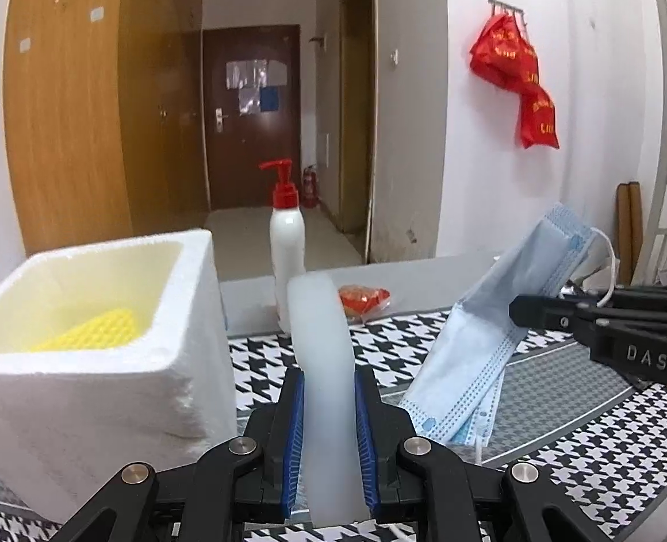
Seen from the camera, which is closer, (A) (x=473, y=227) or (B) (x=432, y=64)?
(B) (x=432, y=64)

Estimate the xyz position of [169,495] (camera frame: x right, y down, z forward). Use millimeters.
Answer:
(-36, 49, 61)

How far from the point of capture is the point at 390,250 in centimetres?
203.2

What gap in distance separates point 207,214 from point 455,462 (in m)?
3.852

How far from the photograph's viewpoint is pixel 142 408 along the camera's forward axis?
0.127 meters

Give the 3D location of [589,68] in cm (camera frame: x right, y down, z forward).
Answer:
(135.7, -109.7, 128.1)

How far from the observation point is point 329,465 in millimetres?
103

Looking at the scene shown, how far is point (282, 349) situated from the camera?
1.292 feet

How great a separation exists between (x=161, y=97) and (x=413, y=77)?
54.38 inches

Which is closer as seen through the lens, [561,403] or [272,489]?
[272,489]

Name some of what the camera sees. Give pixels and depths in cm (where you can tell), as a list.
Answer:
- foam box [96, 346]
- translucent white strip [323, 346]: 12.3 cm

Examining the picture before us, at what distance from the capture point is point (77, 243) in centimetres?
122.4

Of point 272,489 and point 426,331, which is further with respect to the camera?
point 426,331

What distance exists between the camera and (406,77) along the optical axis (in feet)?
5.050

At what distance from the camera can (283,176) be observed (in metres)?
0.367

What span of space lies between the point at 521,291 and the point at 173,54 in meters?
2.522

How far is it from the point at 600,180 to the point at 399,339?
6.510 ft

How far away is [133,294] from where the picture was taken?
26.1 cm
